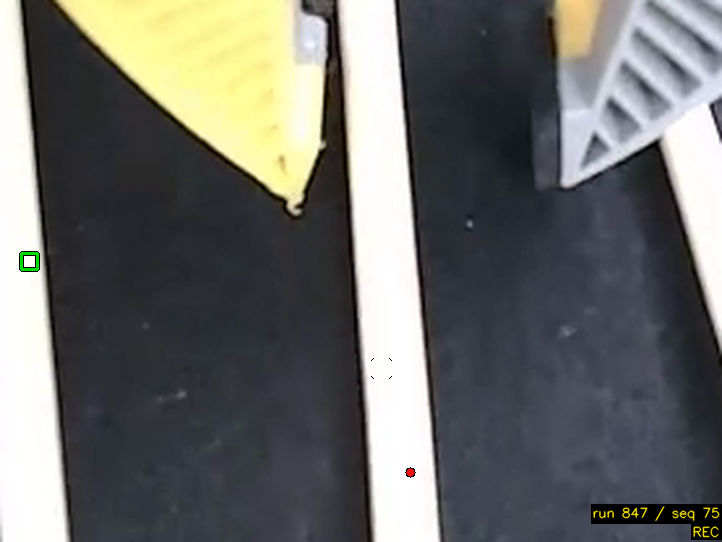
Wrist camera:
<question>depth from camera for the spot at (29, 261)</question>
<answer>Approximately 11.8 cm.</answer>
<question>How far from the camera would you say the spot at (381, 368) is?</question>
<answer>Roughly 11.3 cm.</answer>
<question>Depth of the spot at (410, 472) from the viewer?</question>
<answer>11.0 cm.</answer>
